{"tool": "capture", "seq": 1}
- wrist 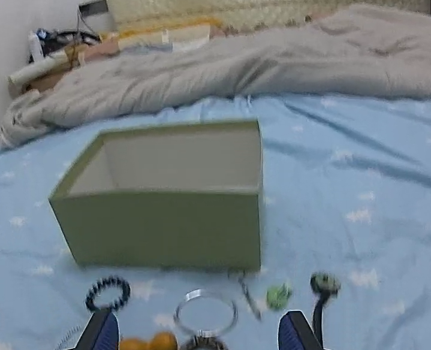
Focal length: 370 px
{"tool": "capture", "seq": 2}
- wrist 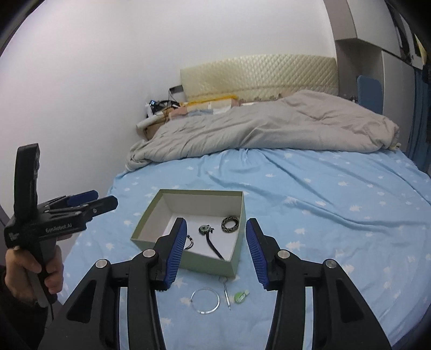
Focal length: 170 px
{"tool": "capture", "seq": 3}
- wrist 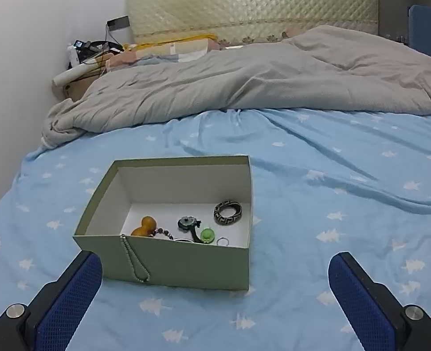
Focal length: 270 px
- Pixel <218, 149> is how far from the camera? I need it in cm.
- Roughly 65.4 centimetres.
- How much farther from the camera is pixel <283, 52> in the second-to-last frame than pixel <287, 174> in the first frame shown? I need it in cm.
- 67.5 centimetres.
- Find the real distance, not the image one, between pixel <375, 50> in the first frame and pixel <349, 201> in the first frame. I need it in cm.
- Roughly 82.9 centimetres.
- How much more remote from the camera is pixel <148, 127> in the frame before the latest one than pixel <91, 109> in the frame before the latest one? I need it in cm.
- Roughly 66.6 centimetres.
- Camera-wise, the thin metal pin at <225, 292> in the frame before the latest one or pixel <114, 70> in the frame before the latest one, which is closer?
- The thin metal pin at <225, 292> in the frame before the latest one.
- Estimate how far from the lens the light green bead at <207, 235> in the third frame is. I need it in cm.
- Roughly 44.5 centimetres.
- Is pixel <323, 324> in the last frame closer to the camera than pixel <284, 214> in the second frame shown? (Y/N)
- Y.
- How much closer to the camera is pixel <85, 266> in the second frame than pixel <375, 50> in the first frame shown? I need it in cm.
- 71.2 centimetres.
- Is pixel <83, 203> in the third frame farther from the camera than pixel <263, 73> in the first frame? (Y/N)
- N.
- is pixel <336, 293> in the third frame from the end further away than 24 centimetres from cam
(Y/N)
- Y.
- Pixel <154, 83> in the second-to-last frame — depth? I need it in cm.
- Roughly 170.1 centimetres.
